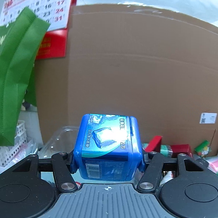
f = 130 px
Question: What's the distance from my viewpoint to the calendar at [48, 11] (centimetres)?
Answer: 31.8 cm

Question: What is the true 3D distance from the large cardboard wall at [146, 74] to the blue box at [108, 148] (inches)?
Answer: 12.3 in

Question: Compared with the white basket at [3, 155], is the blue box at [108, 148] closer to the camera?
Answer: yes

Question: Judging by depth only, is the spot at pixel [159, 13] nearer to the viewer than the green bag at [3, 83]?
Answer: no

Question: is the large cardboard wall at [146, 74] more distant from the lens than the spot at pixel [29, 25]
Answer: yes

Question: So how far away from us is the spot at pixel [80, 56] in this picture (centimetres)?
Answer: 36.1 cm

